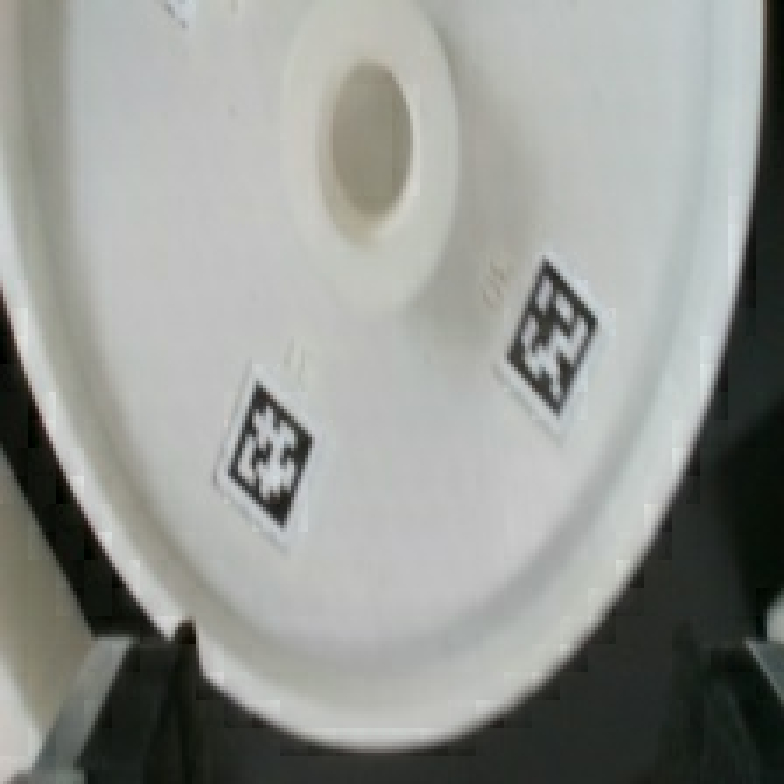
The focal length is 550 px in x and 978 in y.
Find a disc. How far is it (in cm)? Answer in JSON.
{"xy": [372, 348], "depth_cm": 16.3}
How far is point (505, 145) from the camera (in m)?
0.155
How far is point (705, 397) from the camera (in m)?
0.160
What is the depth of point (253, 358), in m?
0.161
